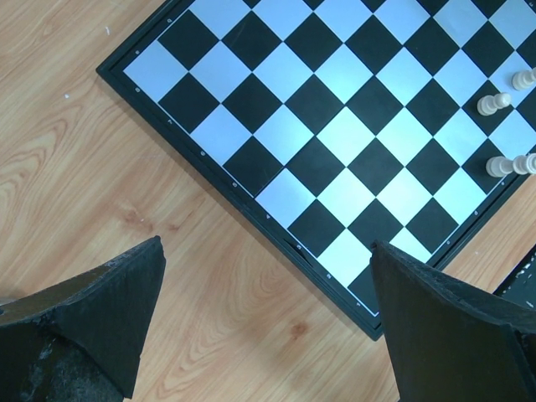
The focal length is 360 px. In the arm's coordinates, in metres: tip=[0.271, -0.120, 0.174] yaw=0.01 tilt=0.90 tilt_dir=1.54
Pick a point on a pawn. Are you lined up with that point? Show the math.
Pawn: at (492, 102)
Spot straight below the gripper: (258, 228)
Offset right in the picture ≈ 0.190 m
Offset up in the picture ≈ 0.105 m
Picture right, in the arm's axes = (cos(yaw), sin(yaw)) = (cos(0.01), sin(0.01)) = (1.000, 0.010)
Picture up, in the arm's axes = (-sin(yaw), cos(yaw)) = (-0.010, 1.000)
Move = offset right · picture right + offset up · picture up = 0.190 · (1.000, 0.010) + 0.105 · (-0.010, 1.000) = (0.189, 0.107) m
Goal = tip + move = (0.271, -0.120) + (0.189, 0.107) = (0.460, -0.013) m
Distance to move = √(0.189² + 0.107²) = 0.217 m
Lined up (within 0.02 m)? 0.217 ≥ 0.02, so no
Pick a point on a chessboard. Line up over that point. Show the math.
Chessboard: at (309, 95)
Spot straight below the gripper: (258, 228)
Offset right in the picture ≈ 0.040 m
Offset up in the picture ≈ 0.108 m
Picture right, in the arm's axes = (cos(yaw), sin(yaw)) = (cos(0.01), sin(0.01)) = (1.000, 0.010)
Picture up, in the arm's axes = (-sin(yaw), cos(yaw)) = (-0.010, 1.000)
Move = offset right · picture right + offset up · picture up = 0.040 · (1.000, 0.010) + 0.108 · (-0.010, 1.000) = (0.039, 0.108) m
Goal = tip + move = (0.271, -0.120) + (0.039, 0.108) = (0.310, -0.012) m
Distance to move = √(0.039² + 0.108²) = 0.115 m
Lined up to begin with (within 0.02 m)? 0.115 ≥ 0.02, so no
